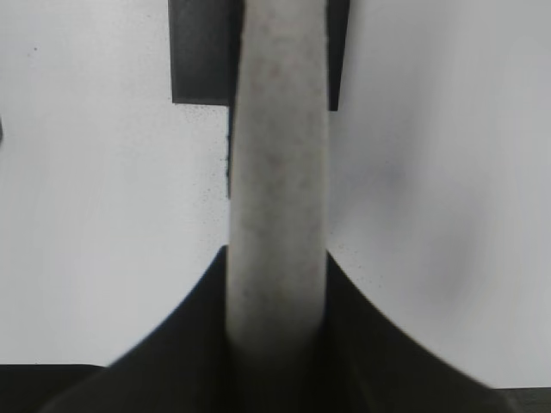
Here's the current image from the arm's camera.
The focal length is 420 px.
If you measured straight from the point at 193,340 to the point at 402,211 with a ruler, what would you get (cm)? ~18.0 centimetres
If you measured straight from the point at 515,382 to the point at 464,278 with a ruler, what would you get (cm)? ~10.2 centimetres
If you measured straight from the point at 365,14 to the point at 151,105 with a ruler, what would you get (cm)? ~10.8 centimetres
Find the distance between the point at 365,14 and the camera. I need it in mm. ~192 millimetres
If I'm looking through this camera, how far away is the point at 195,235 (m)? ~0.229 metres
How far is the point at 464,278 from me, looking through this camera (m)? ~0.253 metres
